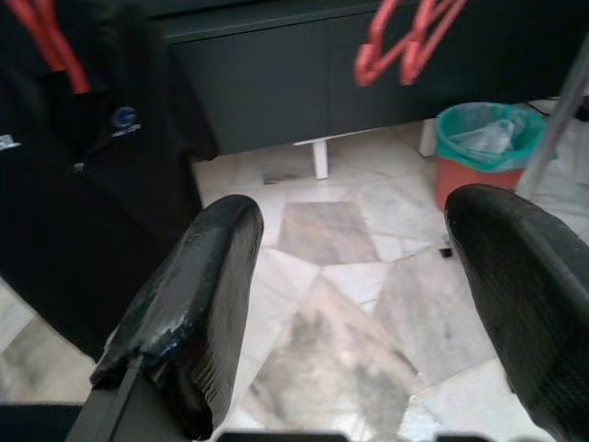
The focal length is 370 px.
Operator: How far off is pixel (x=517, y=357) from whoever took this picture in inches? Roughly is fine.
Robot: Approximately 3 inches.
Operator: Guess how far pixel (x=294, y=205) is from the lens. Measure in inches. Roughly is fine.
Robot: Approximately 47 inches.
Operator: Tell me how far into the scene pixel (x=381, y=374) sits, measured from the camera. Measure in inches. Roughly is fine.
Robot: Approximately 32 inches.
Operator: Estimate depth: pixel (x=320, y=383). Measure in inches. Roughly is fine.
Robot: Approximately 32 inches.
